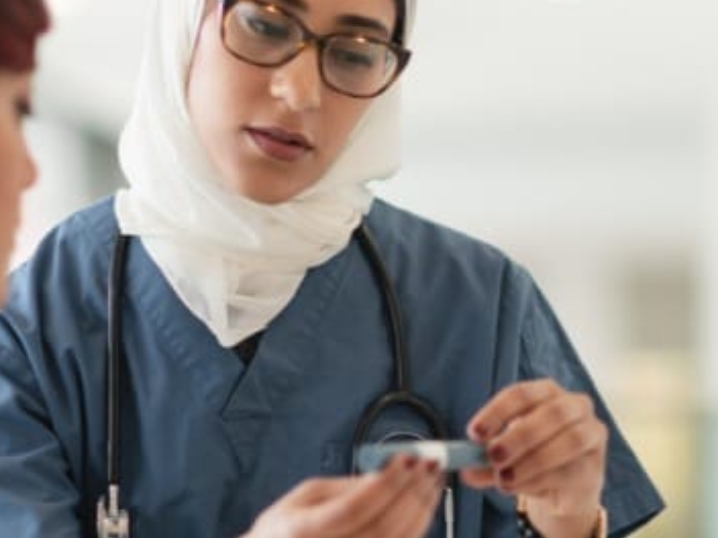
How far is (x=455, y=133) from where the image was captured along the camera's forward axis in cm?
1309

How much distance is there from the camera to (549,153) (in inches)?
546

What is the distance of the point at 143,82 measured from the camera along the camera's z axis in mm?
2046

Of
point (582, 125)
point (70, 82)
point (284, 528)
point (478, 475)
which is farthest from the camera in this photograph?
point (582, 125)

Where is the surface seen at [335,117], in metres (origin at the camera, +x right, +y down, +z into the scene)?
(-0.02, -0.12, 1.97)

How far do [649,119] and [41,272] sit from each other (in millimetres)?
10998

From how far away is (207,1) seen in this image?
78.5 inches

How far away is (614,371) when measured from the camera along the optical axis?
19580 millimetres

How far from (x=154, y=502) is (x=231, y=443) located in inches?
3.0

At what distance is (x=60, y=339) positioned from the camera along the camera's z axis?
1.89 meters

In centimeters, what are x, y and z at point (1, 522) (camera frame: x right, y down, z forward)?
(-26, 18, 177)

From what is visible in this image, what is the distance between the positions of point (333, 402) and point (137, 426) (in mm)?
156

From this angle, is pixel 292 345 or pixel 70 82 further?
pixel 70 82

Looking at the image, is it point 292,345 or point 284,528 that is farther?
point 292,345

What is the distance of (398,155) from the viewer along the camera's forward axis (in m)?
2.04

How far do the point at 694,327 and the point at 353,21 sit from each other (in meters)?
18.3

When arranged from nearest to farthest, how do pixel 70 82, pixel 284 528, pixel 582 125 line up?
1. pixel 284 528
2. pixel 70 82
3. pixel 582 125

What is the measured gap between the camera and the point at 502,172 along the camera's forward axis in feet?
47.6

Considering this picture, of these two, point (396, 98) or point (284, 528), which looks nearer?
point (284, 528)

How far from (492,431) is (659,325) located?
18.5m

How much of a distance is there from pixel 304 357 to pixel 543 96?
10177 millimetres

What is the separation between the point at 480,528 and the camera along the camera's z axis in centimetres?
195

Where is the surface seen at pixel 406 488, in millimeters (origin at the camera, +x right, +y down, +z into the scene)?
(30, 135, 1488)
